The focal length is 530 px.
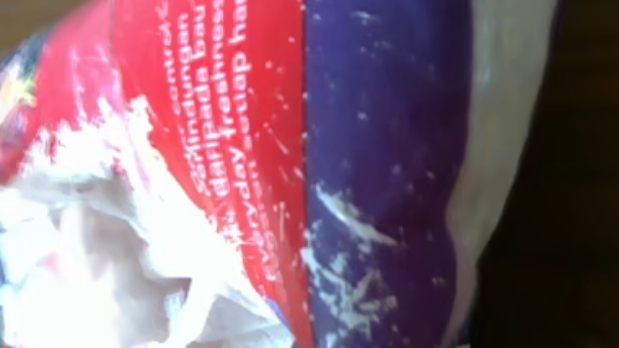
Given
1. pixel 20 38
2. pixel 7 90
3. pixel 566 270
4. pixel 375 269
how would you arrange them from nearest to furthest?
1. pixel 375 269
2. pixel 566 270
3. pixel 7 90
4. pixel 20 38

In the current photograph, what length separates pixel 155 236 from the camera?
0.108 meters

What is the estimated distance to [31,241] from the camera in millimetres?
126

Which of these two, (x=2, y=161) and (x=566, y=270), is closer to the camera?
(x=566, y=270)

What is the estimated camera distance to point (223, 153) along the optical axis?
78mm

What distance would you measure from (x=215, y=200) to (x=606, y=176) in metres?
0.070

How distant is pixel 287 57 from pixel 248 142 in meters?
0.013

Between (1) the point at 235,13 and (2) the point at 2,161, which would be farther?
(2) the point at 2,161

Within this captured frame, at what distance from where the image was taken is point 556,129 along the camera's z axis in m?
0.098

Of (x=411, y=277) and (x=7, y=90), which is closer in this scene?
(x=411, y=277)

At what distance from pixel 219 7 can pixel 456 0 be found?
0.034 m

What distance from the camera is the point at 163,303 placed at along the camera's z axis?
110 millimetres

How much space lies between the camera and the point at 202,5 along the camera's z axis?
7.9 centimetres

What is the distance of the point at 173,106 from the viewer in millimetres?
84

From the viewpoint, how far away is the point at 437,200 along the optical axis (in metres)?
0.065

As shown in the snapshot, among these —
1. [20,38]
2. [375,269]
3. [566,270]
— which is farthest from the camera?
[20,38]

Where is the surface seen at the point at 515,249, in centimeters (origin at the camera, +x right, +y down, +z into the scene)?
(4.2, 1.5, 10.4)

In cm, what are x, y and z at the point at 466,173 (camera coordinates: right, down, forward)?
(2.0, 0.0, 6.7)

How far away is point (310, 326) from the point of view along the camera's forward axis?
6.9 centimetres

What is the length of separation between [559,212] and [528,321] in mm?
23

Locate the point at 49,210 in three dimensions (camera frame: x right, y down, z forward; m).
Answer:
(-0.056, 0.008, 0.120)

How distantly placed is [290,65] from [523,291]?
69 millimetres

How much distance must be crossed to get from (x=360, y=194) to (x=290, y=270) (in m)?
0.015
